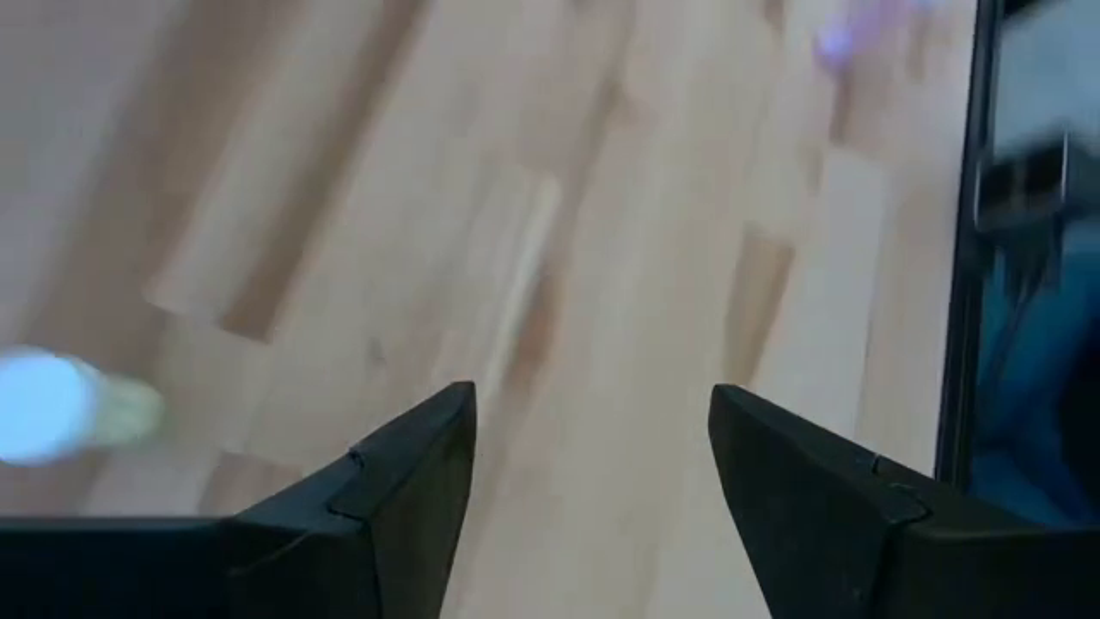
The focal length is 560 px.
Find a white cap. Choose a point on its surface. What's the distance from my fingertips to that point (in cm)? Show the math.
Where the fingertips would meet: pixel (605, 412), depth ≈ 11.0 cm
White cap: pixel (47, 389), depth ≈ 14.1 cm
Ahead = object depth - fingertip depth = 14.1 - 11.0 = 3.1 cm
Right of the fingertips ≈ -14.0 cm
Down from the fingertips ≈ 0.0 cm
Straight-line distance = sqrt(ahead^2 + right^2 + down^2) = sqrt(3.1^2 + (-14.0)^2 + 0.0^2) = 14.3 cm
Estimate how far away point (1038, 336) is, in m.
0.308
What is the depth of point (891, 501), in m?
0.062
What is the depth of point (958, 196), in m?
0.341
